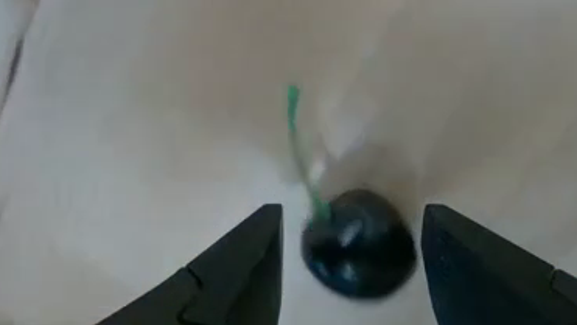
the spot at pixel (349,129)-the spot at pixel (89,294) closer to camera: The spot at pixel (349,129)
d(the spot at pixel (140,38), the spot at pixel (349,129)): 5.0 cm
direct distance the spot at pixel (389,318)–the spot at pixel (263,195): 4.7 cm
